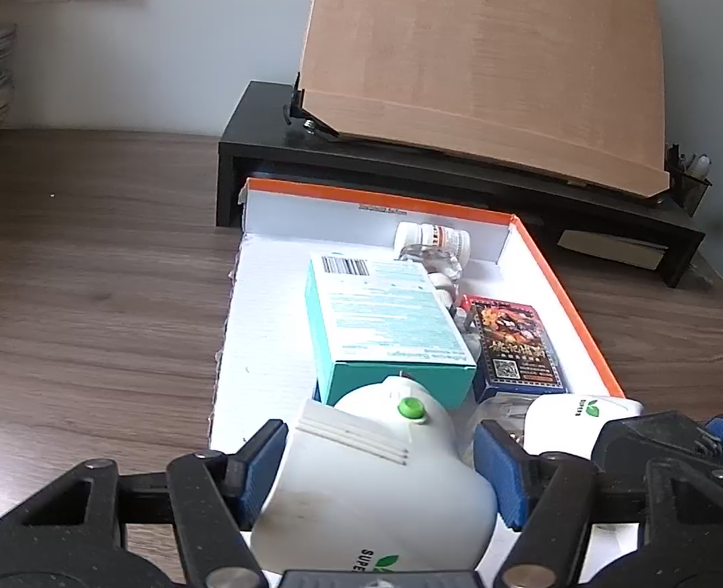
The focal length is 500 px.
nearest to cam (the teal carton at (378, 327)|the spot at pixel (589, 483)) ... the spot at pixel (589, 483)
camera range to the orange-rimmed box at (577, 319) ... 12.1 inches
the spot at pixel (5, 139) compared to the spot at pixel (671, 488), nearer ... the spot at pixel (671, 488)
the spot at pixel (292, 104) depth ... 15.0 inches
the spot at pixel (447, 153) distance to camera ... 16.1 inches
the teal carton at (378, 327) → the orange-rimmed box at (577, 319) length ... 5.9 inches
range to the spot at pixel (513, 143) ... 16.1 inches
